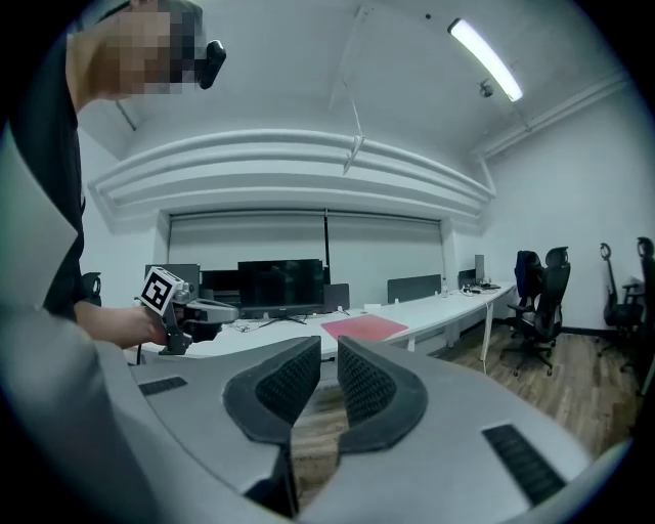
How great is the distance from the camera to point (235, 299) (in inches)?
45.60

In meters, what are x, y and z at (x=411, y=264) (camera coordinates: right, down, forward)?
(1.056, 0.054, 1.848)

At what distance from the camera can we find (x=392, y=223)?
1.832 metres

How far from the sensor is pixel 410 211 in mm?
1741

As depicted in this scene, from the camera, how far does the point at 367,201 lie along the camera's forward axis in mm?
1554

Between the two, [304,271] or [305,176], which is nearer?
[304,271]

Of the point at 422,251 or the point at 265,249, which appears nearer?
the point at 265,249

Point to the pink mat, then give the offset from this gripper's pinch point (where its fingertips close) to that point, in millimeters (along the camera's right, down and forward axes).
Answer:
(364, 328), offset (230, 378, 816)

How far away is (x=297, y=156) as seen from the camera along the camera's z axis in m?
1.060

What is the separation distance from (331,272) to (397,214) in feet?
3.678

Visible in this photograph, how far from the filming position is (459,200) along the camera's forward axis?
1.796 metres

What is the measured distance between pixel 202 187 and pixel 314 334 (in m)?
1.656

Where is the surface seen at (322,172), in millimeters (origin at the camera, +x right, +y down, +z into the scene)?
(-65, -827, 1335)

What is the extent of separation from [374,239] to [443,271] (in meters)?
1.262

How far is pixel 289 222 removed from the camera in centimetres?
155.3

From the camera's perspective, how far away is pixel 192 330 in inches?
8.76

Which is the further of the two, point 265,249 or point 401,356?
point 265,249

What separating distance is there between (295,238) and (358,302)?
96.1 cm
